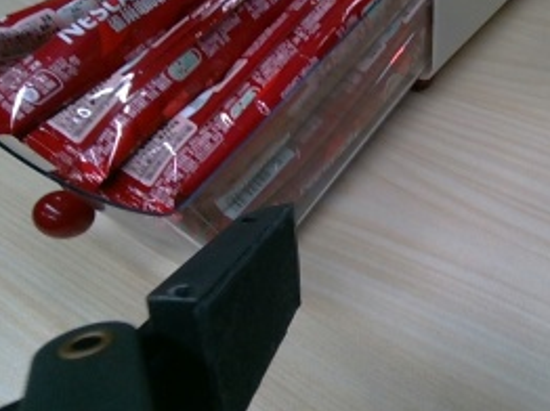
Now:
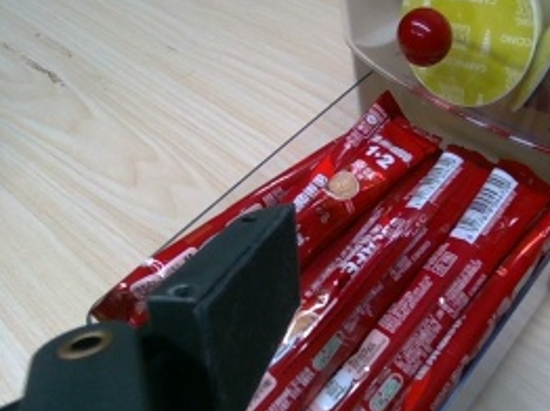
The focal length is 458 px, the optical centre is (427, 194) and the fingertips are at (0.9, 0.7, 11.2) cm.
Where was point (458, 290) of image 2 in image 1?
[313, 21]
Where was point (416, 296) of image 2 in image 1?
[273, 28]
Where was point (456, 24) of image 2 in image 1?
out of view
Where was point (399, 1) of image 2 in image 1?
out of view
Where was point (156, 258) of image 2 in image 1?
[9, 17]
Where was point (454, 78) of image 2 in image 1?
out of view
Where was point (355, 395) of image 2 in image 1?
[215, 103]
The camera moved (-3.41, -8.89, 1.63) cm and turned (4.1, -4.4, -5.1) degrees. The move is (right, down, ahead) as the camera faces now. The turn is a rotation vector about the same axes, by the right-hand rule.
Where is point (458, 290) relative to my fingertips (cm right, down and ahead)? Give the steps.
Same point in image 1: (313, 21)
Lens distortion: small
Without the rotation = (313, 21) rotated by (-4.1, 4.4, 5.1) degrees = (366, 52)
Disparity in y = 52 − 290 = -238 px
Pixels from centre = 52 − 194 = -142 px
Depth = (focal length × move down − pixels from centre × move ahead) / disparity = (458 × (-8.89) − (-142) × 1.63) / (-238) = (-4071.62 − (-231.46)) / (-238) = -3840.16 / (-238) = 16.1 cm
Right of the camera = (x − centre x) × depth / focal length = (458 − 427) × 16.1 / 458 = 1.1 cm
Down from the camera = (y − centre y) × depth / focal length = (290 − 194) × 16.1 / 458 = 3.4 cm
Offset = (right, down, depth) − fingertips = (1.1, 3.4, 16.1) − (0.9, 0.7, 11.2) = (0.2, 2.7, 4.9) cm
Between the fingers? no
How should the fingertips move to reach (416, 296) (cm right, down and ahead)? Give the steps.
Same point in image 1: (273, 28)
Lens distortion: small
Without the rotation = (273, 28) rotated by (-4.1, 4.4, 5.1) degrees = (327, 56)
Disparity in y = 56 − 296 = -240 px
Pixels from centre = 56 − 194 = -138 px
Depth = (focal length × move down − pixels from centre × move ahead) / disparity = (458 × (-8.89) − (-138) × 1.63) / (-240) = (-4071.62 − (-224.94)) / (-240) = -3846.68 / (-240) = 16.0 cm
Right of the camera = (x − centre x) × depth / focal length = (416 − 427) × 16.0 / 458 = -0.4 cm
Down from the camera = (y − centre y) × depth / focal length = (296 − 194) × 16.0 / 458 = 3.6 cm
Offset = (right, down, depth) − fingertips = (-0.4, 3.6, 16.0) − (0.9, 0.7, 11.2) = (-1.3, 2.9, 4.8) cm
Between the fingers? no
